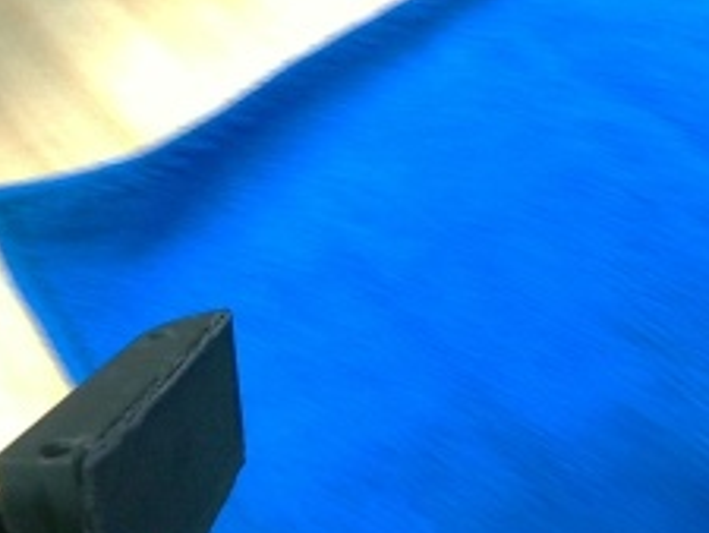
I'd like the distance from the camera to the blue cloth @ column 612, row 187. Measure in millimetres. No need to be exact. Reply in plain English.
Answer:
163 millimeters or so.
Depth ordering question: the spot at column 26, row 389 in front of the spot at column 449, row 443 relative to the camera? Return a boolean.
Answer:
False
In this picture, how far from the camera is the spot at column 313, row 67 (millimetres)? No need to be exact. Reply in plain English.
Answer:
The spot at column 313, row 67 sits about 199 millimeters away.
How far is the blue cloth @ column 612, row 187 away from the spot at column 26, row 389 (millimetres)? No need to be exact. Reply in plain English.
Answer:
~145 millimeters
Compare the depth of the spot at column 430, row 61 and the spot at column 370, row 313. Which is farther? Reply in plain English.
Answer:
The spot at column 430, row 61, I'd say.
